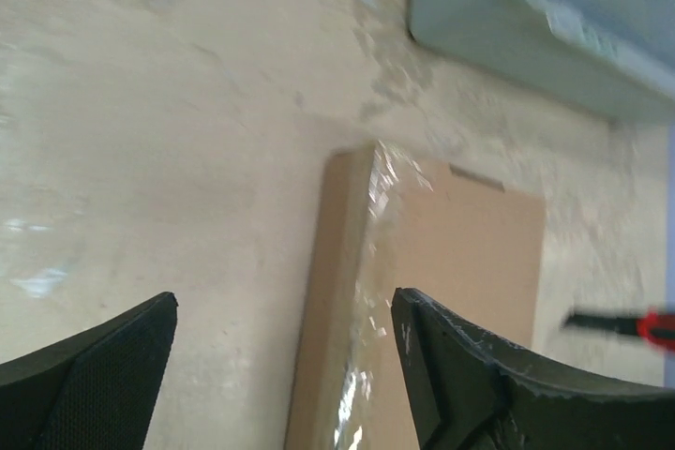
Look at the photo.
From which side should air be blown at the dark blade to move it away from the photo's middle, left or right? left
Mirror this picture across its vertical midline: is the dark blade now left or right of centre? left
